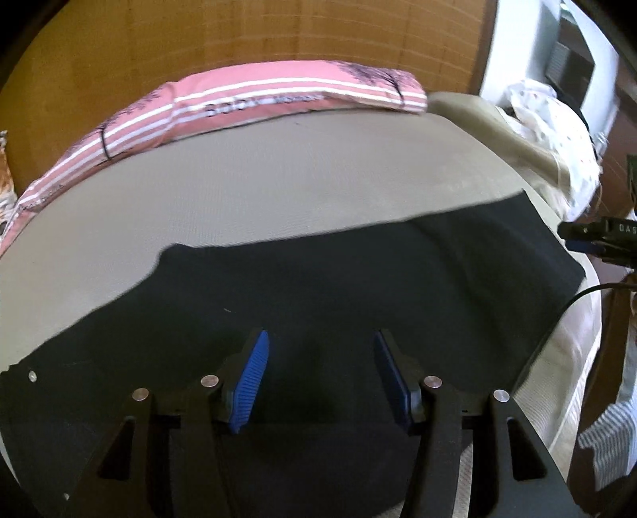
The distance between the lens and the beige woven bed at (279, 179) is 0.269 metres.
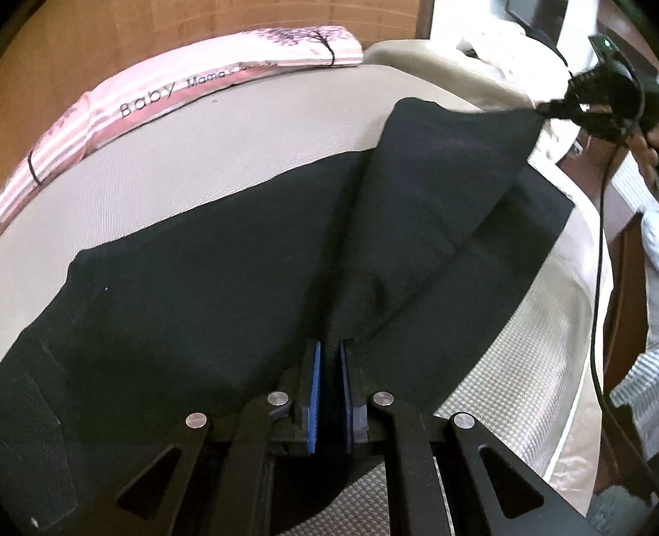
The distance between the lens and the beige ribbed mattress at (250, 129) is 0.271 metres.
